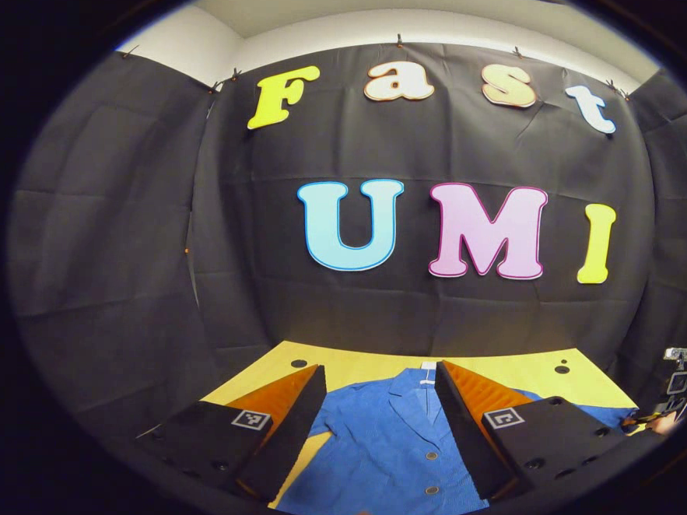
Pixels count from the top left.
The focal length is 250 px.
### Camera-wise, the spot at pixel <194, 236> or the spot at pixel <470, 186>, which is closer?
The spot at pixel <470, 186>.

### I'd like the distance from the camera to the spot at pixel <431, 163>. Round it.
Approx. 66 centimeters.

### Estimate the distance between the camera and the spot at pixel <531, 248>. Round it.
Approx. 58 centimeters.

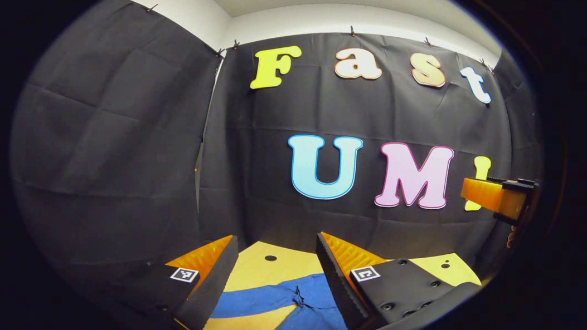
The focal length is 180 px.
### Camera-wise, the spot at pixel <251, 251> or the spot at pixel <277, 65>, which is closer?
The spot at pixel <251, 251>.

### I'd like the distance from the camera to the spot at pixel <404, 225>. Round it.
Approx. 65 centimeters.

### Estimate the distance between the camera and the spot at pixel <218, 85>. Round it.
Approx. 97 centimeters.

